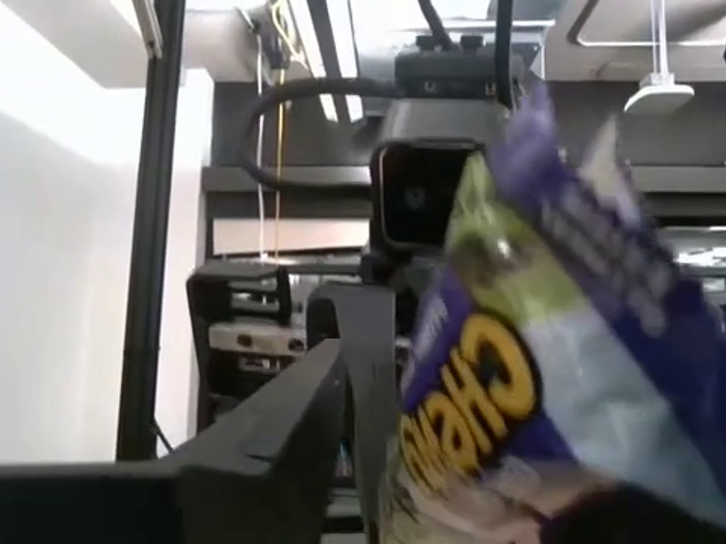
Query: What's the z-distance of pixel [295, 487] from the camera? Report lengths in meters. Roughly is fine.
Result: 0.07 m
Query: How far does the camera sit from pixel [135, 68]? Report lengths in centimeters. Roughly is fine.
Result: 331 cm
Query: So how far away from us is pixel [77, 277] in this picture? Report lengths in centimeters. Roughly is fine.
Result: 326 cm
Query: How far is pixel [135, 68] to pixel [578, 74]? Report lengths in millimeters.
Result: 3055 mm
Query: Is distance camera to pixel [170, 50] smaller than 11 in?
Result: No
